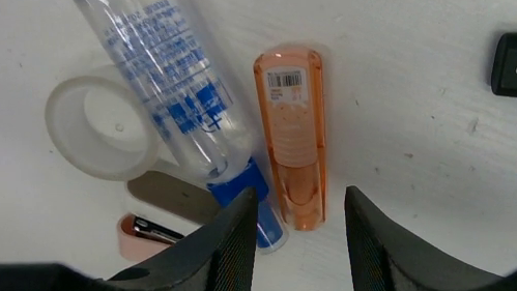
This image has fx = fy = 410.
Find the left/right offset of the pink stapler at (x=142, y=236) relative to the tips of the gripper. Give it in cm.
left by 7.5
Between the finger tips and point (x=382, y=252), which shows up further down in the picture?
point (x=382, y=252)
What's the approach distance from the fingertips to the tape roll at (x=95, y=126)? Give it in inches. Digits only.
1.7
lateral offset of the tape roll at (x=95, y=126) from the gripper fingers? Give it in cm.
left by 9.8
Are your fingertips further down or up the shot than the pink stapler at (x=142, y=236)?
up
